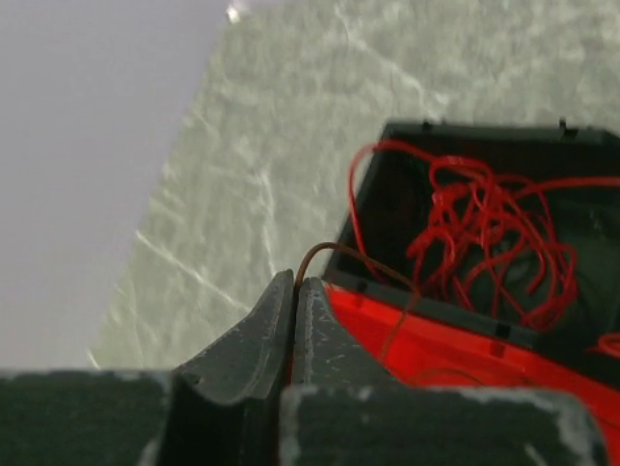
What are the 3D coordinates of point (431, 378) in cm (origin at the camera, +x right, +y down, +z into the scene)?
(8.0, 9.6, 34.1)

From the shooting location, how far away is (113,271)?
629 millimetres

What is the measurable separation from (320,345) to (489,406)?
6.1 centimetres

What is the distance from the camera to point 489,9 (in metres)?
0.44

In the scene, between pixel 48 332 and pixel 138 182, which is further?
pixel 138 182

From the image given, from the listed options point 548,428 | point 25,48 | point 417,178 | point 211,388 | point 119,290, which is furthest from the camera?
point 119,290

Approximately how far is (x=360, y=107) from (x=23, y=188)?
36.4 centimetres

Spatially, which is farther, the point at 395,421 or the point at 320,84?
the point at 320,84

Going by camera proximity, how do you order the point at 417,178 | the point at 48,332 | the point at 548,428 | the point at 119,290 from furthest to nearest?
the point at 119,290 → the point at 48,332 → the point at 417,178 → the point at 548,428

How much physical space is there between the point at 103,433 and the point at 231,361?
54mm

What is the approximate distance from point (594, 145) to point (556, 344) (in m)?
0.11

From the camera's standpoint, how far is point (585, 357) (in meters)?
0.24

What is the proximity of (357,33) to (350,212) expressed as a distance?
0.924 feet

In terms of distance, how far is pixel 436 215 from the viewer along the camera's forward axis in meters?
0.36

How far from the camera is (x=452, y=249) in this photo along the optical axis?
33.7cm

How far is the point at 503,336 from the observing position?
248 mm

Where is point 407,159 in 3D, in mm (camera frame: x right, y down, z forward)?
(67, -50, 353)

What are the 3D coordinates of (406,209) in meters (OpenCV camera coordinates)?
(0.068, -0.016, 0.365)

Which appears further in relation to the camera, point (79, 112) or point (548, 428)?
point (79, 112)

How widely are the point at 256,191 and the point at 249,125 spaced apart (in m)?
0.10

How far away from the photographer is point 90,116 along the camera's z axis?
597mm

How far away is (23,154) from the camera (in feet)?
1.79

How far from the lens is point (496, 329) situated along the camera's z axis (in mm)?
252
